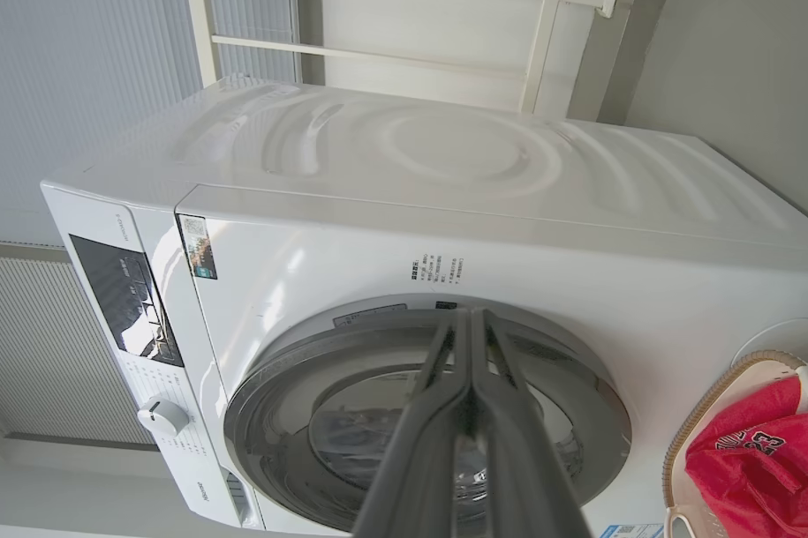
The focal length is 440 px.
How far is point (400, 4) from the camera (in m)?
1.082
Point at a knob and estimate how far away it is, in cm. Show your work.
Pixel: (161, 416)
Edge pixels: (146, 402), (177, 433)
Apparent span = sqrt((177 - 146)**2 + (433 - 402)**2) = 44 px
Physical span ~ 5.3 cm
Distance = focal length * physical span / apparent span = 440 * 5.3 / 44 = 53.0 cm
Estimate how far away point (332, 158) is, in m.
0.476
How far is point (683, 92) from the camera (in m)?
0.855
